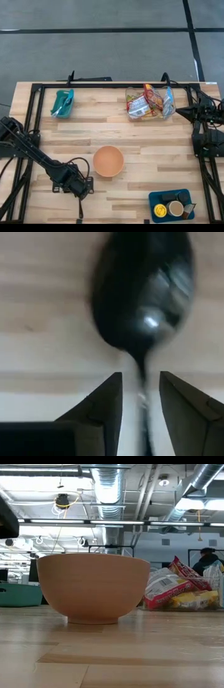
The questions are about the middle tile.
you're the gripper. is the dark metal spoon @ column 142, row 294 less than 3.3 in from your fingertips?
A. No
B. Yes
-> B. Yes
